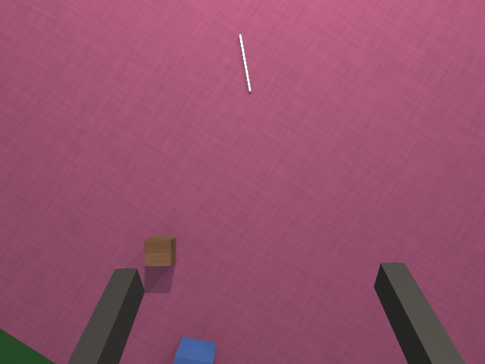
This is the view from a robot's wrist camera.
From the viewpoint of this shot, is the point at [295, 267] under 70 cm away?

Yes.

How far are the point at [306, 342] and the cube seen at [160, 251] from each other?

19.2 cm.

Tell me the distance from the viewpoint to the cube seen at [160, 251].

29.5 cm.

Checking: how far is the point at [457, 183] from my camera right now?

32.9 cm.

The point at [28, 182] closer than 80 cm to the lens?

Yes.

